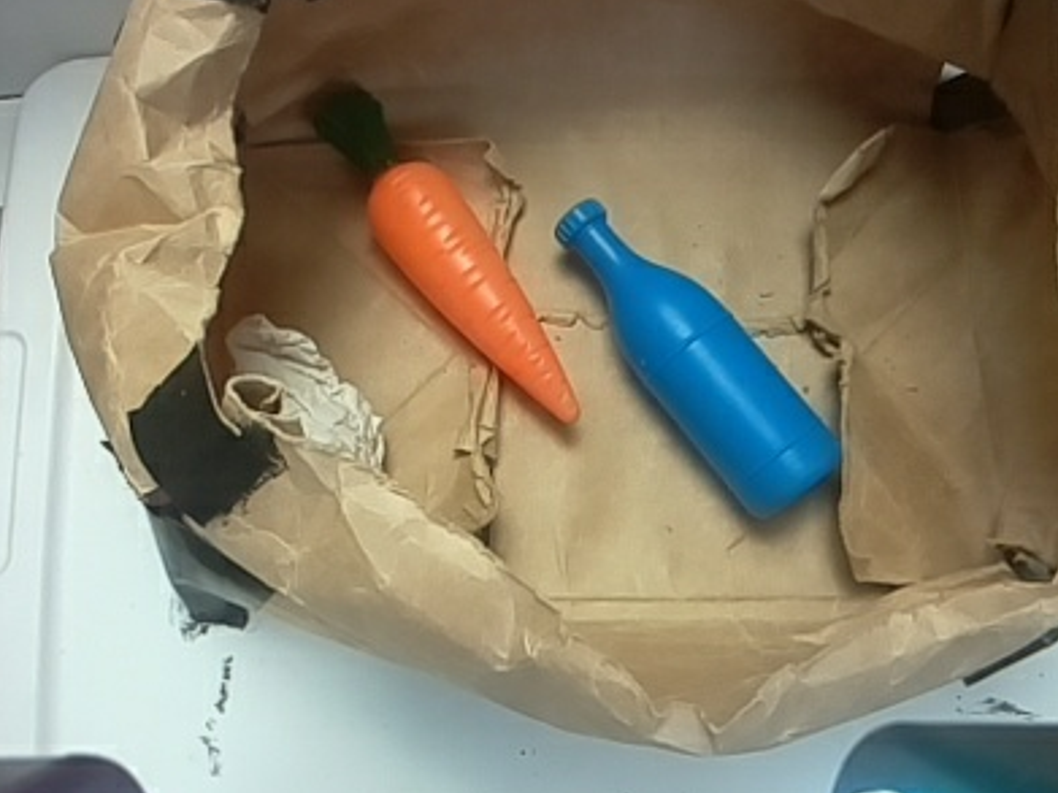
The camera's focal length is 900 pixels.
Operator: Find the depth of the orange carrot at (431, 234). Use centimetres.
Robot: I'd estimate 27 cm.
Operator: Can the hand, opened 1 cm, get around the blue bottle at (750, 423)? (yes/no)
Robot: No.
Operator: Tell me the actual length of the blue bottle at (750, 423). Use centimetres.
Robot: Best guess, 11 cm.
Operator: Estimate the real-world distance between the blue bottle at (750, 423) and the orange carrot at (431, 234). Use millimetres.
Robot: The distance is about 109 mm.
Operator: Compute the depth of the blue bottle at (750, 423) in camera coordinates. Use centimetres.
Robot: I'd say 25 cm.
